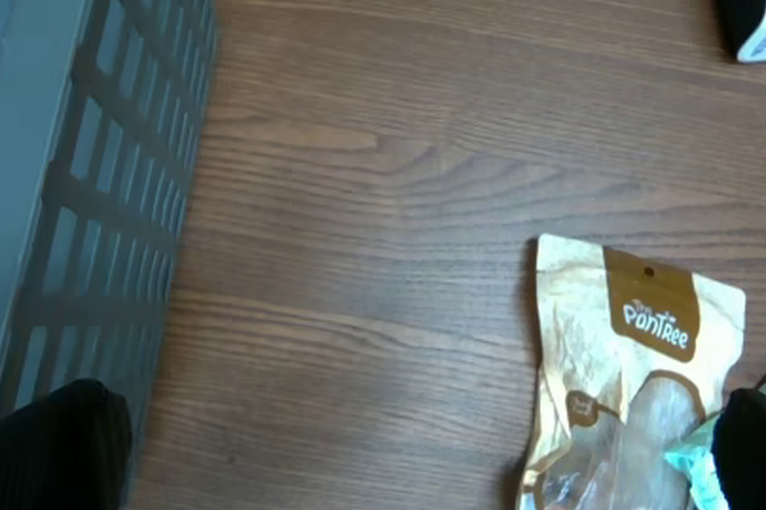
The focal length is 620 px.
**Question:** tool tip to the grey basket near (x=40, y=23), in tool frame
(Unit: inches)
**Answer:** 3.6 in to the left, 1.8 in up, 3.2 in forward

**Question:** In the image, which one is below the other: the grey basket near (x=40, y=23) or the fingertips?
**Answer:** the fingertips

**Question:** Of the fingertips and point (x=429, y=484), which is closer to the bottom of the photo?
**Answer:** point (x=429, y=484)

